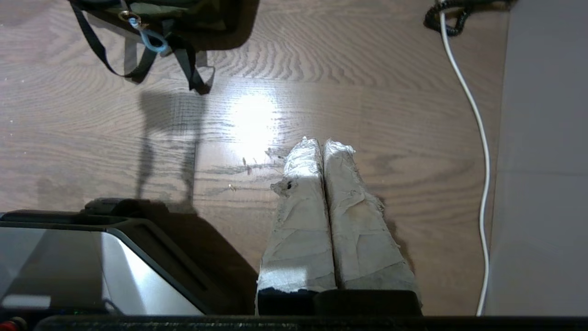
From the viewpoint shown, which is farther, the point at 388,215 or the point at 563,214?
the point at 388,215

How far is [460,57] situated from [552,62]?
0.487ft

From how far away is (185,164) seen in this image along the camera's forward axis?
23.34 inches

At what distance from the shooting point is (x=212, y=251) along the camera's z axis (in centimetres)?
59.5

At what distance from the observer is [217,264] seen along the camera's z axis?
59.6cm

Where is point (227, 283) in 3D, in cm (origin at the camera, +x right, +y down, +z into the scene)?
(-13.7, 23.2, 59.6)

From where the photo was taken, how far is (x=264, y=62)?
0.587m

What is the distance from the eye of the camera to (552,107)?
0.461 metres

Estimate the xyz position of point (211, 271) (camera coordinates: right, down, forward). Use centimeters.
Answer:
(-17.0, 20.7, 59.6)

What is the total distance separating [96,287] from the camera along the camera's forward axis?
33.8 cm

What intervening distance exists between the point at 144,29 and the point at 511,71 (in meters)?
0.672

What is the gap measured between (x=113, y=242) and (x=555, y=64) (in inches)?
26.52

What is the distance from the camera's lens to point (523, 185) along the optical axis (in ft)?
1.691

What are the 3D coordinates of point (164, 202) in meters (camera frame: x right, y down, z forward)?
(-0.263, 0.069, 0.595)

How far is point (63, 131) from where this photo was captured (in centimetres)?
59.4

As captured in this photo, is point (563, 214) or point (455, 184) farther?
point (455, 184)

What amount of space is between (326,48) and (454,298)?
0.563 metres

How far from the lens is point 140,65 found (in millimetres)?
584

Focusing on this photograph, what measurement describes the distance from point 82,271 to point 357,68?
1.774 feet

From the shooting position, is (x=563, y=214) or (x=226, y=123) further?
(x=226, y=123)

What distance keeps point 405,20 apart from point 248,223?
0.505m
